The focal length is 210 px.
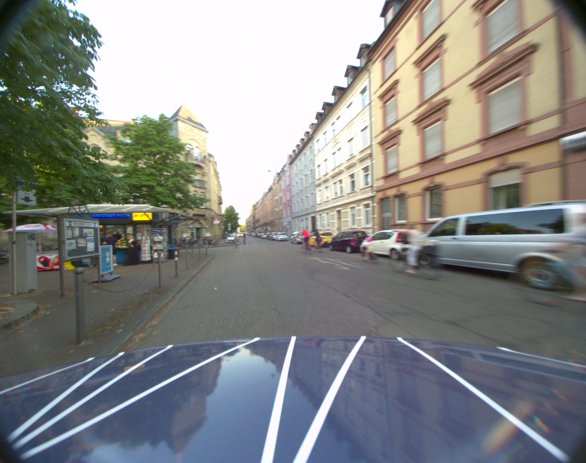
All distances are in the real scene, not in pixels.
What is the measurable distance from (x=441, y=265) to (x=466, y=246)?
4.17 feet

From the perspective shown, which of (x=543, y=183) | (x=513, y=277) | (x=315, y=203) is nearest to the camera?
(x=513, y=277)

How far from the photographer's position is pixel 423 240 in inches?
233

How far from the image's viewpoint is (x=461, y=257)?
6.35 meters

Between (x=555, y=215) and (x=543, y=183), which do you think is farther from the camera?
(x=543, y=183)

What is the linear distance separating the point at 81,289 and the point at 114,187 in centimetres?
403

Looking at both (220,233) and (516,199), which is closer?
(516,199)

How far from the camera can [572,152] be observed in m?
6.88

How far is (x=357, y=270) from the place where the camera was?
324 inches

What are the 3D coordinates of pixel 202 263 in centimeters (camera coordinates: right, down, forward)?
(-504, 162, 1137)

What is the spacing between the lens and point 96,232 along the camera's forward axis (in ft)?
21.0

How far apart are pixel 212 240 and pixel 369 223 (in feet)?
59.8

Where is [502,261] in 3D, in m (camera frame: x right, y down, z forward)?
(5.41, 0.72, 5.34)

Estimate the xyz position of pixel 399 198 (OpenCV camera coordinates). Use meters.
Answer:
(7.91, -2.65, 15.48)

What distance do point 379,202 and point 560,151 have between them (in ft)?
32.5

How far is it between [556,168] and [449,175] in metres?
4.05

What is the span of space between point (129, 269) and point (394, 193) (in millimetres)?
16971

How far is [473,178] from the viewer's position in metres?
10.2

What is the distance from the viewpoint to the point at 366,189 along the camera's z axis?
18.5 metres

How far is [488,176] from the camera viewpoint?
31.4 ft

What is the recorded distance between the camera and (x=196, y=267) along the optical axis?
10.1 m

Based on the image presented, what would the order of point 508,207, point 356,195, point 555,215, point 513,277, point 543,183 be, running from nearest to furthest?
point 555,215
point 513,277
point 543,183
point 508,207
point 356,195

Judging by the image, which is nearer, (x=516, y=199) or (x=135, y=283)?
(x=135, y=283)
